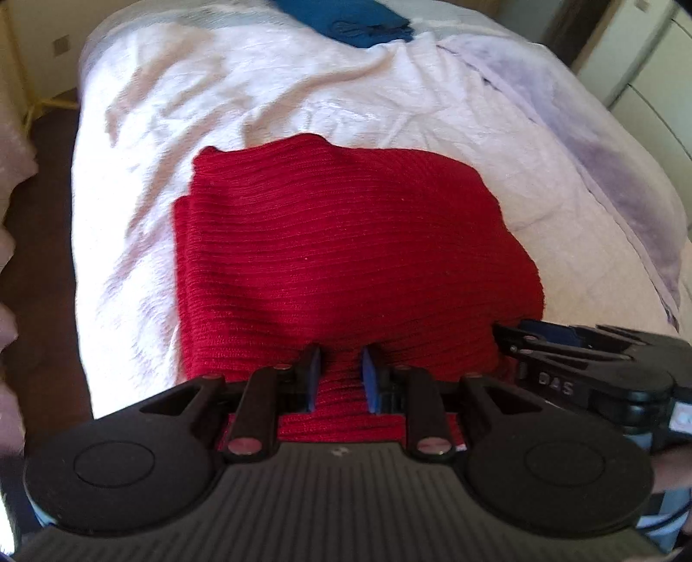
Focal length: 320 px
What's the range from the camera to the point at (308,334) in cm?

about 14.8 centimetres

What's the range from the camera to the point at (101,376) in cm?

about 16.1 centimetres

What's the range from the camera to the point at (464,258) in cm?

about 18.5 centimetres

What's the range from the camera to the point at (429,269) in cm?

about 16.9 centimetres

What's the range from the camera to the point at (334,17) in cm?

about 41.6 centimetres

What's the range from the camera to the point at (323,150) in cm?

about 18.0 centimetres

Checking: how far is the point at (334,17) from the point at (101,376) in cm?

about 58.8 centimetres

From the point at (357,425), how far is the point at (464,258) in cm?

about 11.4 centimetres

